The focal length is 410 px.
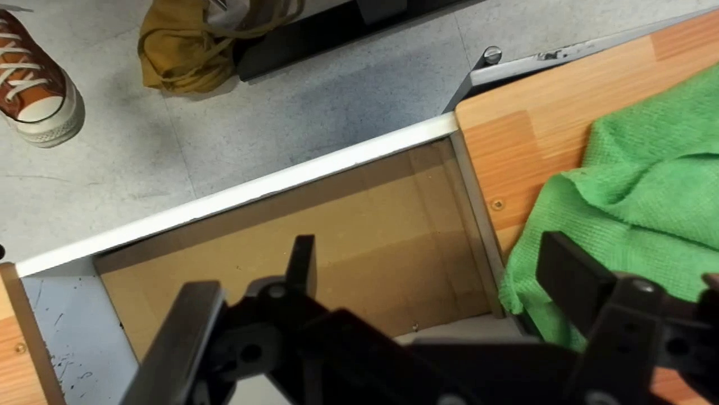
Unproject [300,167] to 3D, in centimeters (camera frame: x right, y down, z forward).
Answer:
(-3.8, -2.2, 26.1)

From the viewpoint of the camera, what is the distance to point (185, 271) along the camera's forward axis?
364 millimetres

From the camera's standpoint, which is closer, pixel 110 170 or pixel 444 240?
pixel 444 240

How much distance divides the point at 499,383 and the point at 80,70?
1058 mm

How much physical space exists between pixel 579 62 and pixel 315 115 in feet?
2.055

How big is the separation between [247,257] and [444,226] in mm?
169

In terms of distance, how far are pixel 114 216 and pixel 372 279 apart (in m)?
0.779

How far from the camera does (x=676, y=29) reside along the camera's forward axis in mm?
203

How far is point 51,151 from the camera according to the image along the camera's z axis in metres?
0.907

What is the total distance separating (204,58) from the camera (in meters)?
0.726

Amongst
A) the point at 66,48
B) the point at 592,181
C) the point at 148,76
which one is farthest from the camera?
the point at 66,48

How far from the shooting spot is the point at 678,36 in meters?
0.202

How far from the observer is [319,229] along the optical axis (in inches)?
13.57

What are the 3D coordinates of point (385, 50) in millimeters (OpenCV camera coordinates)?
(47, -282, 760)

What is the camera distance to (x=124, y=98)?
86.8 cm

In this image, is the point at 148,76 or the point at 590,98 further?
the point at 148,76

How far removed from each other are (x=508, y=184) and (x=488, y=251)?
4.24 inches

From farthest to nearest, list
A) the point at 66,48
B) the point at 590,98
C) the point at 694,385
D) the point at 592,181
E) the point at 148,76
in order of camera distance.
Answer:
the point at 66,48 > the point at 148,76 > the point at 590,98 > the point at 592,181 > the point at 694,385

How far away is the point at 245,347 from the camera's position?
0.368 feet

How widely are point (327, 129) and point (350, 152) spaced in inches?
21.90

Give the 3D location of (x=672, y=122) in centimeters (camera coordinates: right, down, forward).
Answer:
(14.5, -3.7, 19.1)

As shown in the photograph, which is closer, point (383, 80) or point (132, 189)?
point (383, 80)

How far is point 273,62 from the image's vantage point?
2.522ft
